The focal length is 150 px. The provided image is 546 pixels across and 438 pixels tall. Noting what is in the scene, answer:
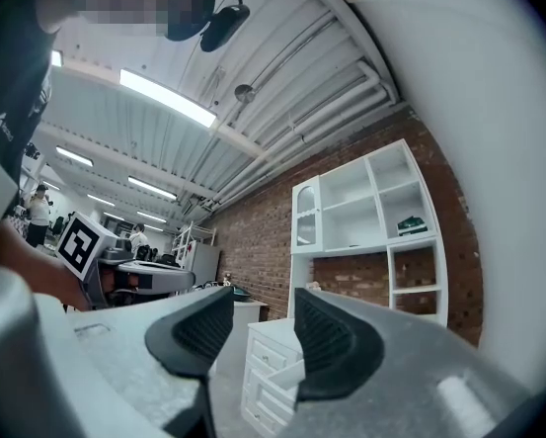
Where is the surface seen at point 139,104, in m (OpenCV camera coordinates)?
(-2.004, -1.734, 1.393)

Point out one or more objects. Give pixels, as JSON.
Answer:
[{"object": "open drawer", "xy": [286, 380]}]

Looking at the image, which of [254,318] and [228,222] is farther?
[228,222]

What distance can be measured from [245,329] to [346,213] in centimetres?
160.5

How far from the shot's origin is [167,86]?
3.274 ft

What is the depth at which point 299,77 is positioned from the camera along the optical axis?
1.260 meters

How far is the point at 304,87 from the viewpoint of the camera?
1360 mm

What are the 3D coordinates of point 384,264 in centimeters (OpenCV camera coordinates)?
(84.7, 34.9, 97.9)

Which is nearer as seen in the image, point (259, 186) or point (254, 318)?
point (254, 318)

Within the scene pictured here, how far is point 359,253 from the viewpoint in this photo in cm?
106.5

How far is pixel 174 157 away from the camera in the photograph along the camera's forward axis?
8.463ft

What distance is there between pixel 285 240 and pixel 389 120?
1.809m

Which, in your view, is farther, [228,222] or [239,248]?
[228,222]

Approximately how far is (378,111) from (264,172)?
1735 millimetres

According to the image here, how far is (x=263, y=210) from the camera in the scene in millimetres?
2442

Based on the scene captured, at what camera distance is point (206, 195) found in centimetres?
374.4

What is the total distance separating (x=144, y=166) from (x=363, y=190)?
419.8cm

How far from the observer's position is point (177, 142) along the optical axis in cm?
221.8
